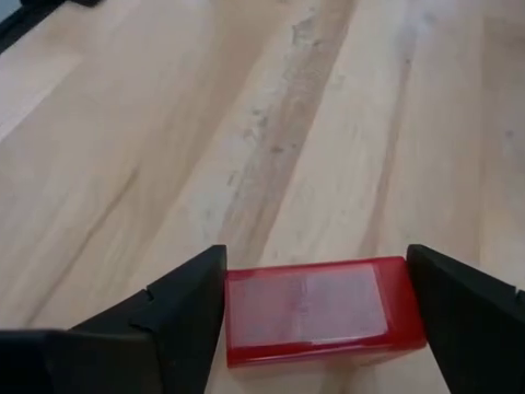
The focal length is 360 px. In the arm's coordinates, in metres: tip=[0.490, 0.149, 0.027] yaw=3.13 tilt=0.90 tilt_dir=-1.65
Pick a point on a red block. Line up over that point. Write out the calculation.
Red block: at (319, 312)
Going straight down, the gripper lands at: (317, 259)
Gap right in the image ~ -0.001 m
Gap up in the image ~ -0.018 m
Image right, in the arm's axes = (cos(yaw), sin(yaw)) = (cos(3.13), sin(3.13)) = (-1.000, 0.012)
Image up, in the arm's axes = (-sin(yaw), cos(yaw)) = (-0.012, -1.000)
Move = gap right * image right + gap up * image up = -0.001 * (-1.000, 0.012) + (-0.018) * (-0.012, -1.000) = (0.001, 0.018) m
Target = tip + move = (0.490, 0.149) + (0.001, 0.018) = (0.491, 0.167) m
Distance to move = sqrt(0.001**2 + 0.018**2) = 0.018 m
Already lined up (within 0.02 m)? 0.018 < 0.02, so yes
